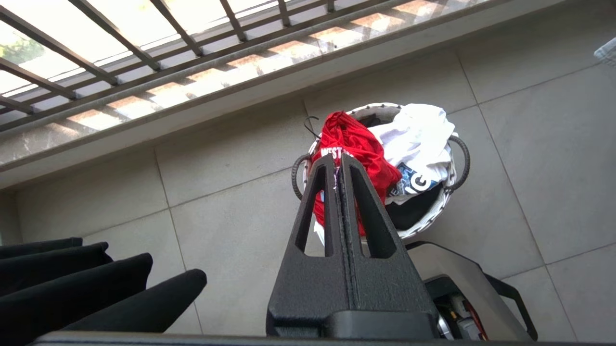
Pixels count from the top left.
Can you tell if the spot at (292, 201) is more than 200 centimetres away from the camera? no
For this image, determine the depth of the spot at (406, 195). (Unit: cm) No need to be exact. 79 centimetres
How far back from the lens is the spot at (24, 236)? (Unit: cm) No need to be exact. 122 centimetres
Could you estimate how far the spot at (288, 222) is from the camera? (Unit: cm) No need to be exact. 115 centimetres
